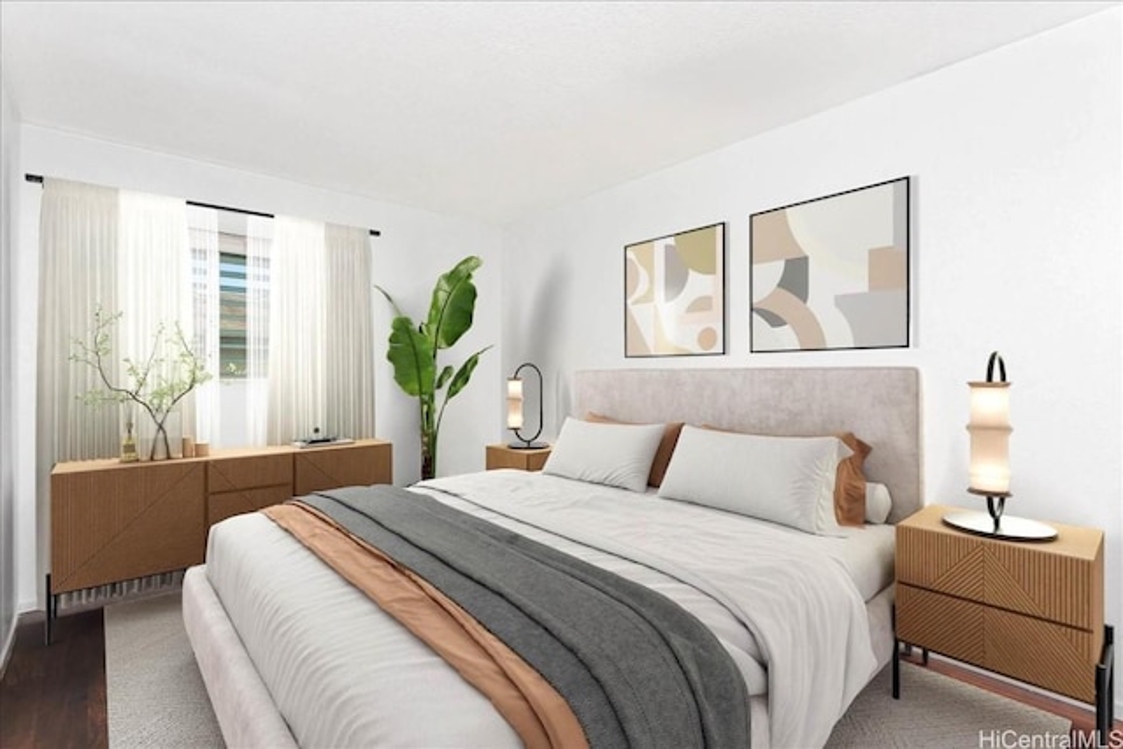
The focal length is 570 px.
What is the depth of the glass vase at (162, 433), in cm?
322.7
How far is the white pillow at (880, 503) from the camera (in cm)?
244.3
